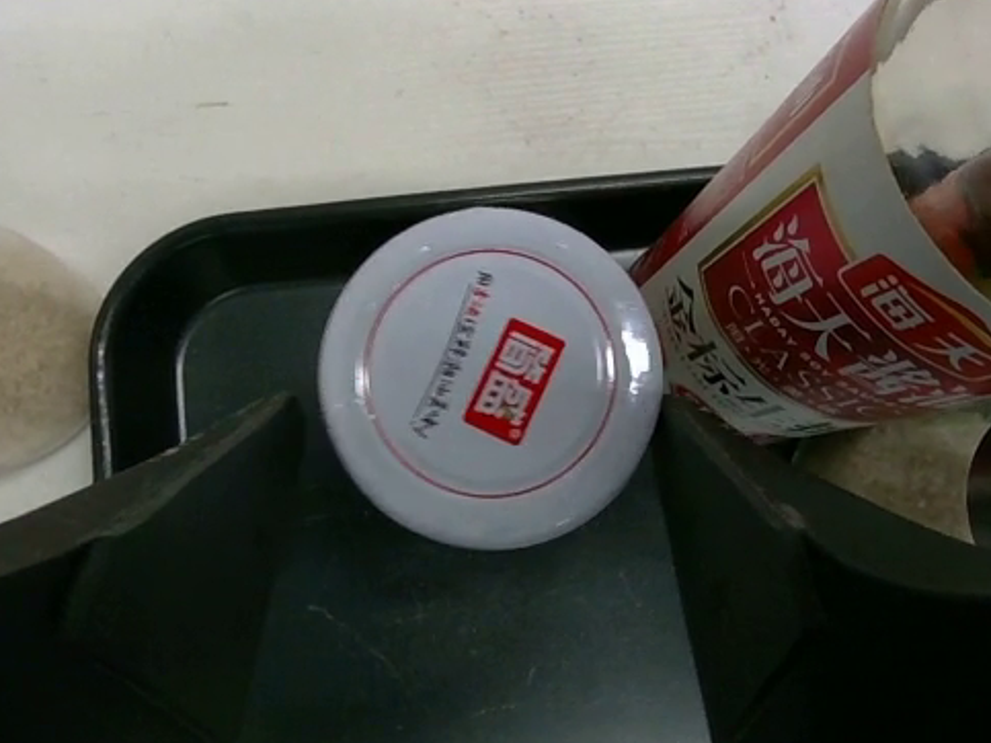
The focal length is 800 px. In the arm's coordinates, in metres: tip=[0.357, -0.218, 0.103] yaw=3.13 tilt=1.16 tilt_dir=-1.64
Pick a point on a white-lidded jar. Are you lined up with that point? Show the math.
White-lidded jar: at (489, 356)
Spot straight below the gripper: (474, 414)
Error right in the image ≈ 0.002 m
Error up in the image ≈ 0.008 m
Image right, in the arm's axes = (cos(yaw), sin(yaw)) = (cos(3.13), sin(3.13)) = (-1.000, 0.012)
Image up, in the arm's axes = (-sin(yaw), cos(yaw)) = (-0.012, -1.000)
Move = error right × image right + error up × image up = 0.002 × (-1.000, 0.012) + 0.008 × (-0.012, -1.000) = (-0.002, -0.008) m
New position = tip + move = (0.357, -0.218) + (-0.002, -0.008) = (0.355, -0.226) m
Distance to move = √((-0.002)² + (-0.008)²) = 0.008 m
Lined up (within 0.02 m)? 0.008 < 0.02, so yes
